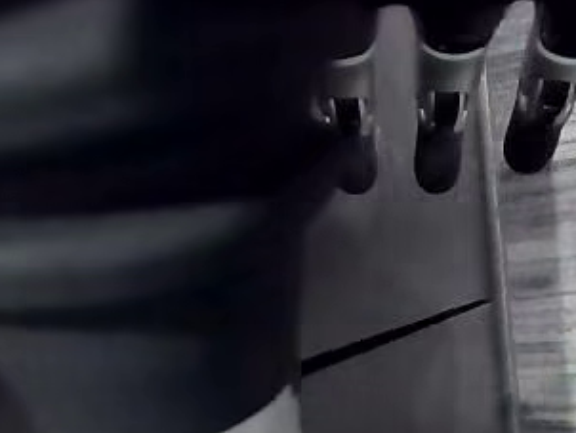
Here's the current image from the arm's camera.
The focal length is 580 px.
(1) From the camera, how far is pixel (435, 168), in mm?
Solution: about 174 millimeters
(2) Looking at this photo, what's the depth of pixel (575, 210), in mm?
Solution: about 541 millimeters
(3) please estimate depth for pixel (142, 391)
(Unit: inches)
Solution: about 2.1 inches
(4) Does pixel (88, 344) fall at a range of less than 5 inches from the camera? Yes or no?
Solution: yes
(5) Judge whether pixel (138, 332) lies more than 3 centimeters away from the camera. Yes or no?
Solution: yes
